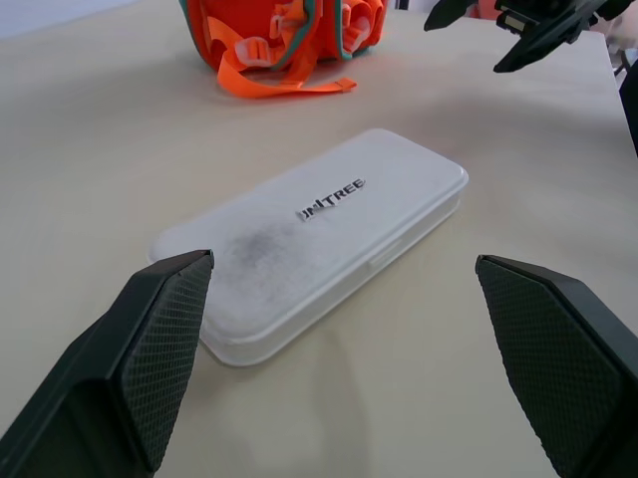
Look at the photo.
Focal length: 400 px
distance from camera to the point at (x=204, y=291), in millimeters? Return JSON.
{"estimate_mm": 96}
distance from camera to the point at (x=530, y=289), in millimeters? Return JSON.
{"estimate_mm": 78}
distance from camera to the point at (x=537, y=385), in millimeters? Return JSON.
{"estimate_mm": 76}
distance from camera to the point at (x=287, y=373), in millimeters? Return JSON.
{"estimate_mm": 162}
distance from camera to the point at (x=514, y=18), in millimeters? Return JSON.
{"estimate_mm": 276}
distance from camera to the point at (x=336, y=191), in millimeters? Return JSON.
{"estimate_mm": 209}
